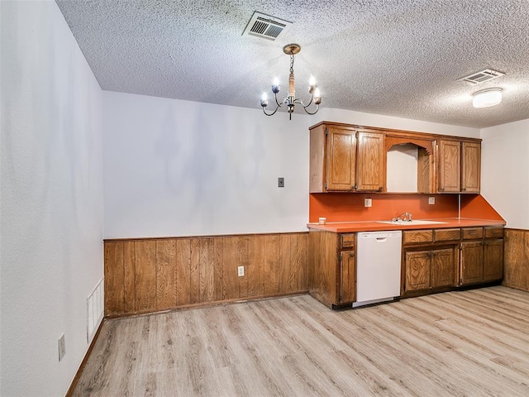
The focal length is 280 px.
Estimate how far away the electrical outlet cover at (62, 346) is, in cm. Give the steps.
Edges: (61, 335), (62, 359)
Actual span ≈ 14.4 cm
Apparent span = sqrt((62 - 61)^2 + (359 - 335)^2) = 24 px
Depth = focal length * actual span / apparent span = 280 * 14.4 / 24 = 168.0 cm
